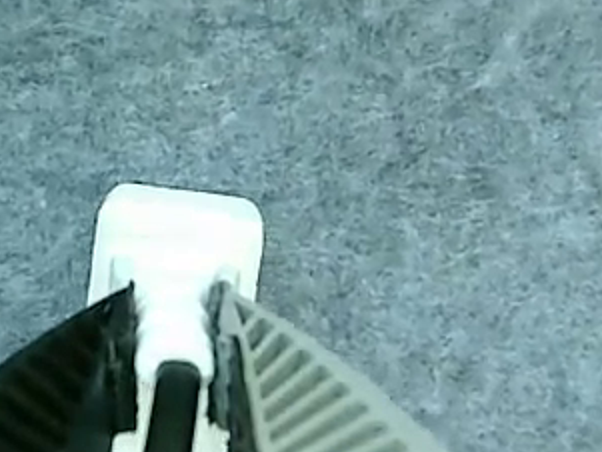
| nearest pick (the spot at pixel column 385, row 415, the spot at pixel column 251, row 149) | spot at pixel column 385, row 415 |
| nearest pick (the white plug at column 173, row 351, the grey counter at column 519, row 11) | white plug |
| lens-to-white outlet block at column 181, row 235 distance (centimetres) | 16 |
| the spot at pixel column 11, row 331 depth estimate (centimetres) | 18 |
